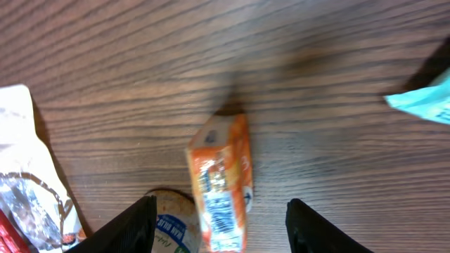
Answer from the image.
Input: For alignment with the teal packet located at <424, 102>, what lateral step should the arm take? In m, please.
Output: 0.099 meters right
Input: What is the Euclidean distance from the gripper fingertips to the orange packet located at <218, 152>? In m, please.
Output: 0.029 meters
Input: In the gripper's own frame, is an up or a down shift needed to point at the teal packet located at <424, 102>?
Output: up
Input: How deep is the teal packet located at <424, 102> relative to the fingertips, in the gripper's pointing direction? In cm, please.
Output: 3.5 centimeters
